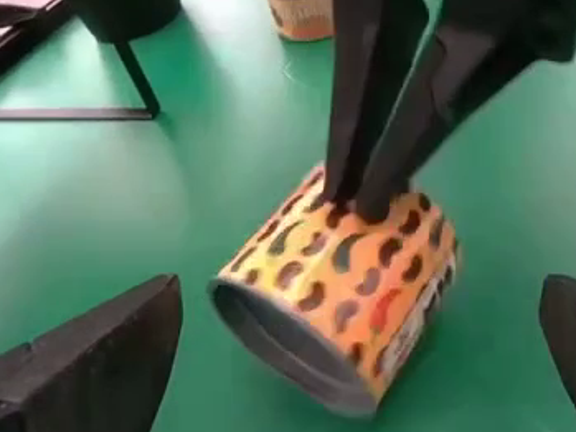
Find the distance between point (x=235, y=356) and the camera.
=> 203mm or so.
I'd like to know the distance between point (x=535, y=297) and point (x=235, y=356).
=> approx 112mm
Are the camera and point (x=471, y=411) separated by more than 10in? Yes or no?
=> No.
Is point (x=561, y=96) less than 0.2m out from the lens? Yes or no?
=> No.
